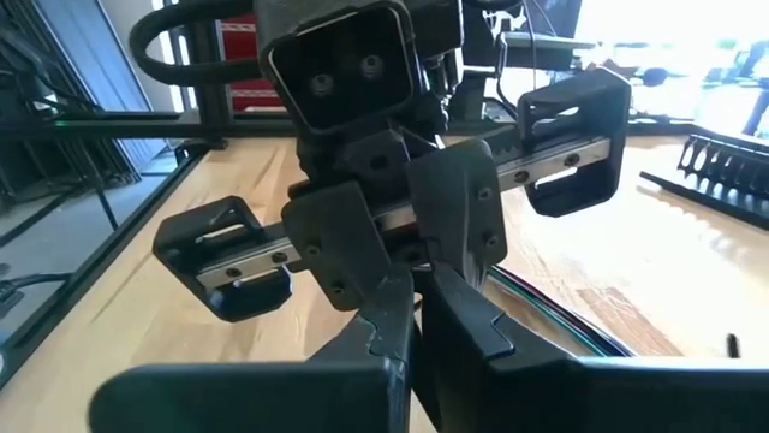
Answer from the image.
Query: Current distance from fingertips to the black strip seen at (30, 334)?
Result: 22.8 cm
